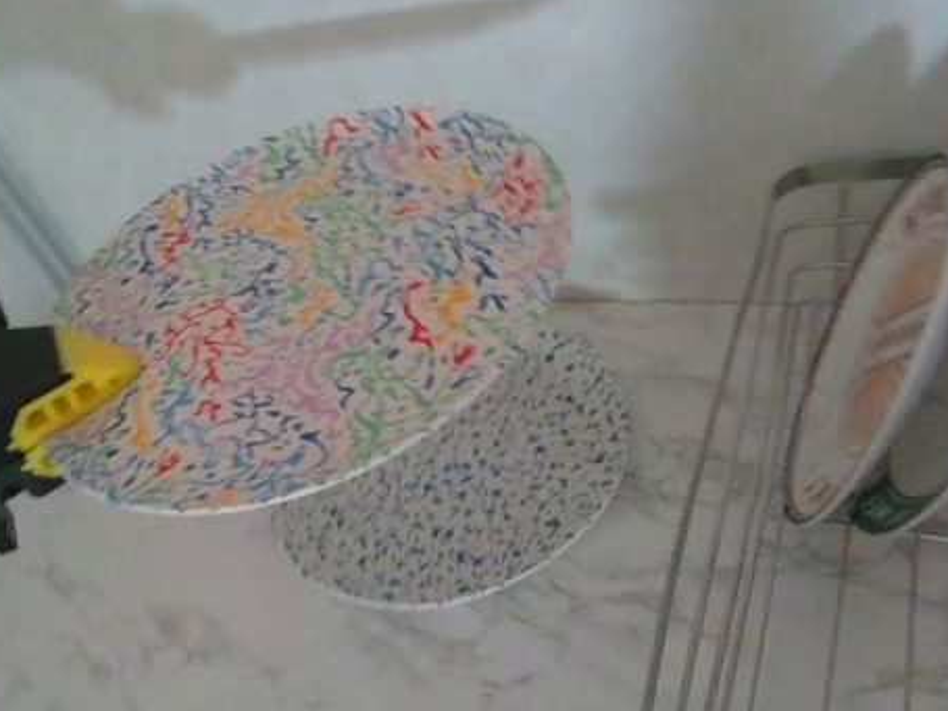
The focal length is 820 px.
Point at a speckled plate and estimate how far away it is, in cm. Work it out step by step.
Position in the image: (465, 513)
Edges: (329, 589), (622, 397)
Size in pixels = √((622 - 329)² + (589 - 397)²) = 350 px
Actual size ≈ 22.3 cm
Depth = focal length × actual size / size in pixels = 820 × 22.3 / 350 = 52.2 cm
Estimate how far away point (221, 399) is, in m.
0.334
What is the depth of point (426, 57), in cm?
52.2
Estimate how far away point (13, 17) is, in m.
0.653
